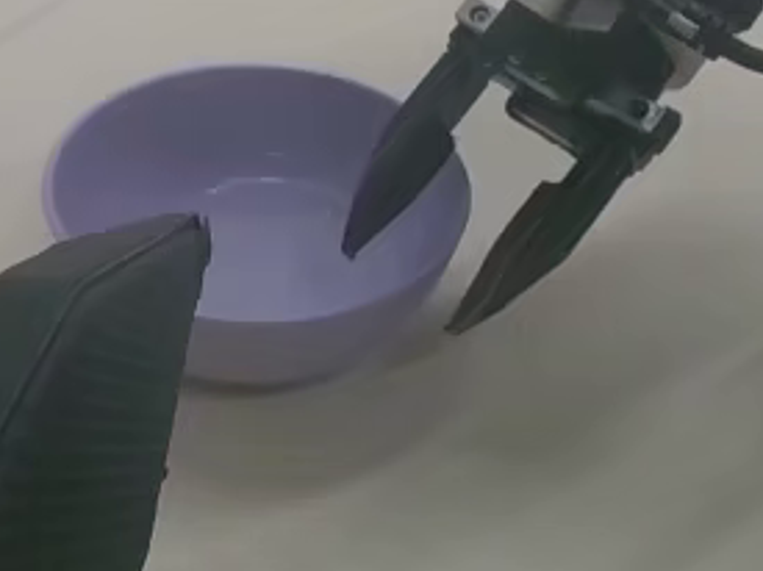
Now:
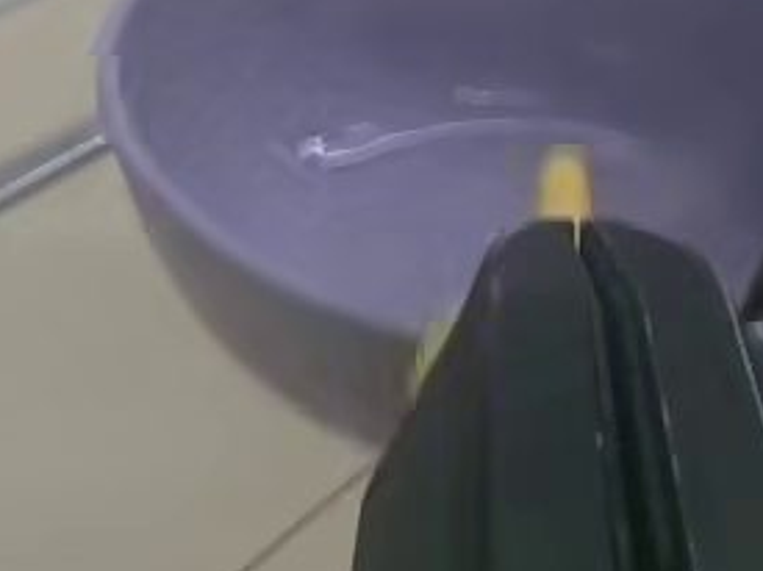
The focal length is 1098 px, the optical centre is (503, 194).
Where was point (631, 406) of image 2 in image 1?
on the gripper
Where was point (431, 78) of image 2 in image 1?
out of view
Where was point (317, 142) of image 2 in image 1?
out of view
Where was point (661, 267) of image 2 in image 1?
on the gripper
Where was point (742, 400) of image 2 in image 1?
on the gripper
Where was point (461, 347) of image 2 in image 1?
on the gripper
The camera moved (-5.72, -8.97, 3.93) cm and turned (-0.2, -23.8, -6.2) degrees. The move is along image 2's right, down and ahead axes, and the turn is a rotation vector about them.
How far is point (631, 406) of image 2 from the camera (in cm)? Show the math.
Match in image 1: it moves with the camera, so can't triangulate
Depth ≈ 6.6 cm
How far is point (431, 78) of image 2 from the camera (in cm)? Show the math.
Match in image 1: out of view, so can't triangulate
Depth ≈ 22.3 cm
